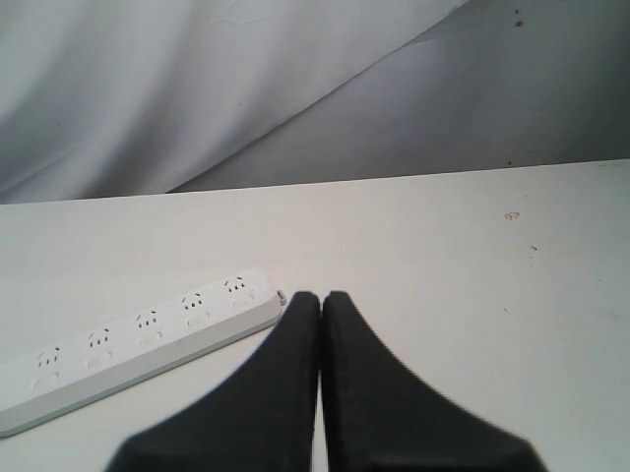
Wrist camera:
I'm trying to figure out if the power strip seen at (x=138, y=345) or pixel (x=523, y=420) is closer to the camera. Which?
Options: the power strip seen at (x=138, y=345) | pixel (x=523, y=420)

pixel (x=523, y=420)

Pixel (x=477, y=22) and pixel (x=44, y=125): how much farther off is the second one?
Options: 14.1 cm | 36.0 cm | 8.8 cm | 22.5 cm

22.5 cm

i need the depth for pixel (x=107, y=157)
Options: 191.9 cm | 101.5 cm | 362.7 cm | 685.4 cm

101.5 cm

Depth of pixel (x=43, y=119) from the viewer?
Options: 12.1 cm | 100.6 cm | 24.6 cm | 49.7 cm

100.6 cm

